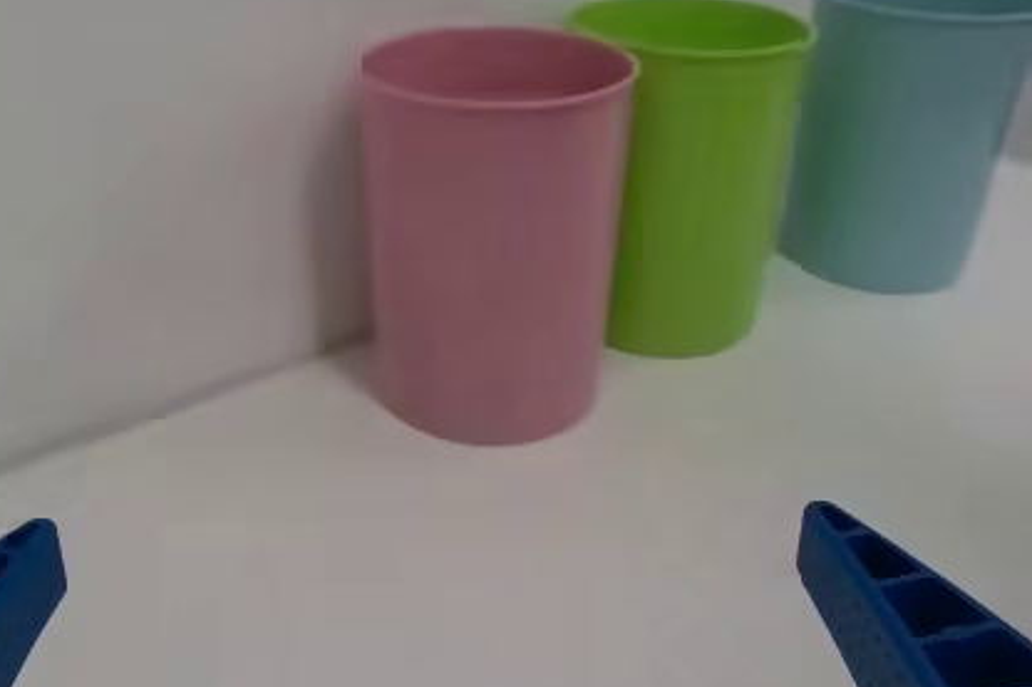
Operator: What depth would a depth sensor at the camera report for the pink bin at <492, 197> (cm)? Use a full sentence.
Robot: The z-distance from the camera to the pink bin at <492, 197> is 52.8 cm.
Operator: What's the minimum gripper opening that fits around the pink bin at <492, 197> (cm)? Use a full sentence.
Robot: The pink bin at <492, 197> measures 14.6 cm across.
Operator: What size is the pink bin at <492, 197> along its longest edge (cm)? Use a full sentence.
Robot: Tip to tip, the pink bin at <492, 197> measures about 26.9 cm.
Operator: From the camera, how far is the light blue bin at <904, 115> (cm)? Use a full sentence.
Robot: The range from the camera to the light blue bin at <904, 115> is 71.4 cm.
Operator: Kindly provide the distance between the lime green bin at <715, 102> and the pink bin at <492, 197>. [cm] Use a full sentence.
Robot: Measured in 3D, the distance from the lime green bin at <715, 102> to the pink bin at <492, 197> is 17.6 cm.
